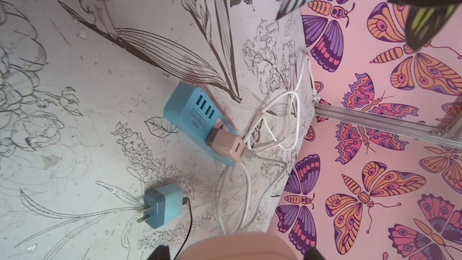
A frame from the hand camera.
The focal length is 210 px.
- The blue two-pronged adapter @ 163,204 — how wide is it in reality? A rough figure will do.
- 5 cm
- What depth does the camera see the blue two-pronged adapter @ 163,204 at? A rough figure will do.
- 26 cm
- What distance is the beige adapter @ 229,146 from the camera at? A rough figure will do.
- 27 cm
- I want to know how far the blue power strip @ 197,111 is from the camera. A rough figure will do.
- 27 cm
